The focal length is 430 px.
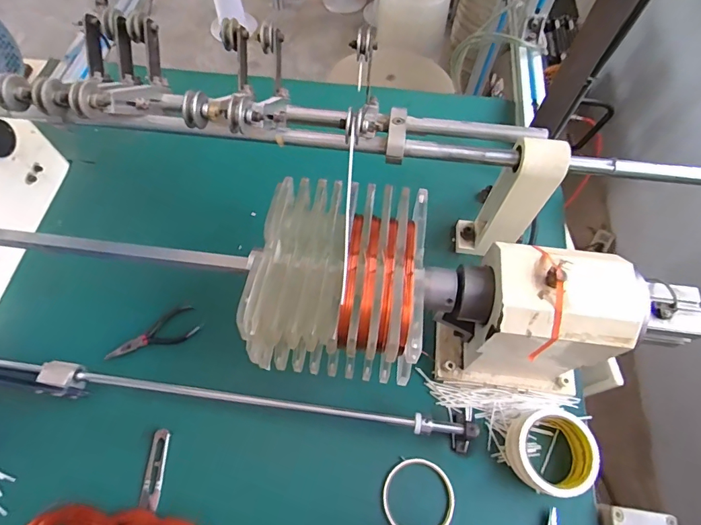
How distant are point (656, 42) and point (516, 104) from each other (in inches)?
43.08

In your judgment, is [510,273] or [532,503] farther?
[532,503]

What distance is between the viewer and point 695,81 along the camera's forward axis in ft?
4.285

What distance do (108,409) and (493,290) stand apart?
62.7 centimetres

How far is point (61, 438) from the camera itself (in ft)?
2.166

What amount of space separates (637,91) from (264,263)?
1.730 m

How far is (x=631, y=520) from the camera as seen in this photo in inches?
20.10

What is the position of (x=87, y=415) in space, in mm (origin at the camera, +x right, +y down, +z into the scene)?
(-422, 245, 676)

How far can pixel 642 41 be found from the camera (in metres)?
1.554

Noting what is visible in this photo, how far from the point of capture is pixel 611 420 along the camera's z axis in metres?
1.333

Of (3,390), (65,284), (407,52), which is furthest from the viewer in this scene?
(407,52)

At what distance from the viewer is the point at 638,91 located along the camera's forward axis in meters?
1.566

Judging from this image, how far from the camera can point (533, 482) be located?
1.701 ft

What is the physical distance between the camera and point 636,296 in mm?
427

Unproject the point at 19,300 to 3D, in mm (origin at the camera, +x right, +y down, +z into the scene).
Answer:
(-524, 61, 663)

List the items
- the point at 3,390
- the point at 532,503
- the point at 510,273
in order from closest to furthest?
the point at 510,273
the point at 532,503
the point at 3,390

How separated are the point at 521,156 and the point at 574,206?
69.04 inches

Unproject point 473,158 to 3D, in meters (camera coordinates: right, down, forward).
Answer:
(0.145, -0.123, 0.503)

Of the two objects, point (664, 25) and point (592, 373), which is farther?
point (664, 25)

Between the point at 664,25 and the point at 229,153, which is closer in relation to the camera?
the point at 229,153

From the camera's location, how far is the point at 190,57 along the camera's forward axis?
1.911 metres

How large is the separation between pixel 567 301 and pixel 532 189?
15.9 cm

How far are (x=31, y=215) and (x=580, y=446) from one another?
0.867 meters
